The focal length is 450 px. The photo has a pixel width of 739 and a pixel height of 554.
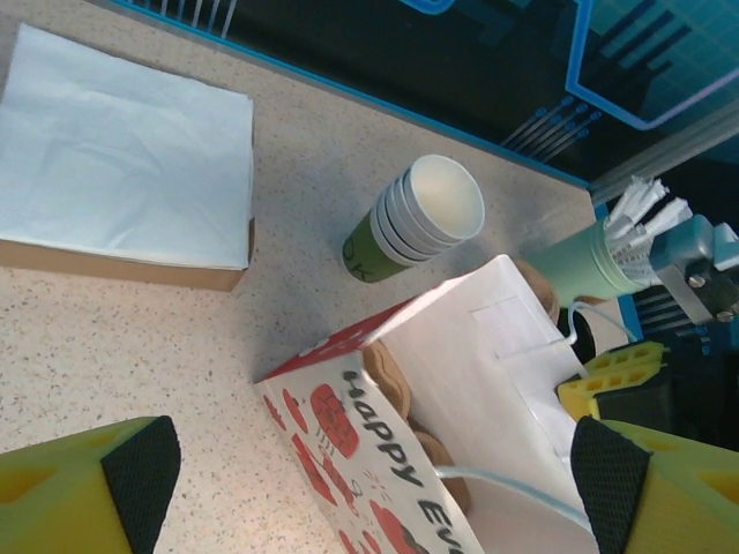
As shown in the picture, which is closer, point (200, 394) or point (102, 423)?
point (102, 423)

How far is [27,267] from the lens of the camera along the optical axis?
375 mm

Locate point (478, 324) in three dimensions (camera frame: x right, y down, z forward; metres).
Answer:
(0.073, 0.033, 0.303)

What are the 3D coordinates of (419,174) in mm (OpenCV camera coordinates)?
(47, -95, 420)

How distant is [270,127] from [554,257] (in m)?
0.426

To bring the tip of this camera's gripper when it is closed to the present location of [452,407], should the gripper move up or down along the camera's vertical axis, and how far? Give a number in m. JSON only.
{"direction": "down", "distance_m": 0.072}

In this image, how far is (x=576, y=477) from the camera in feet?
0.302

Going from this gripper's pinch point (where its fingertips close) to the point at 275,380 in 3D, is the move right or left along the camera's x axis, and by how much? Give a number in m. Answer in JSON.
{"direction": "left", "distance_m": 0.076}

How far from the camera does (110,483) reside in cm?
7.1

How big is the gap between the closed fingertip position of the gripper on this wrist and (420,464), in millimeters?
126

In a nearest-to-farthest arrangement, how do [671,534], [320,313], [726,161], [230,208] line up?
[671,534] → [230,208] → [320,313] → [726,161]

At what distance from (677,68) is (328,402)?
748mm

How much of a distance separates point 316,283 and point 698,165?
0.740 metres

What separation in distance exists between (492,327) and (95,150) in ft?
1.183

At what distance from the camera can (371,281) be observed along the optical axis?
1.732 feet

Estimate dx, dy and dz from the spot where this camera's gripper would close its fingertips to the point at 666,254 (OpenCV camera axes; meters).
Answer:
(0.133, -0.044, 0.108)

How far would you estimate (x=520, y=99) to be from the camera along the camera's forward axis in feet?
2.372

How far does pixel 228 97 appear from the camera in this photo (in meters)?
0.473

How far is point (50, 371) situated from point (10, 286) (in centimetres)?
7.9

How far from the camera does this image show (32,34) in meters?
0.395

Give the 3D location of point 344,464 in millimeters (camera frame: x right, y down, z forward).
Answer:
(-16, 125, 298)

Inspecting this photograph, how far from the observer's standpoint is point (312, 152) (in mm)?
584

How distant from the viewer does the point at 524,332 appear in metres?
0.284

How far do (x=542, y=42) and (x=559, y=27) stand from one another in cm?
2.8

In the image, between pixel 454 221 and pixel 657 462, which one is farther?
pixel 454 221

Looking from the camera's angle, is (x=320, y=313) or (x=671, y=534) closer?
(x=671, y=534)

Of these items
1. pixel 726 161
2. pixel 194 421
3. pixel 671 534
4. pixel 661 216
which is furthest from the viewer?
pixel 726 161
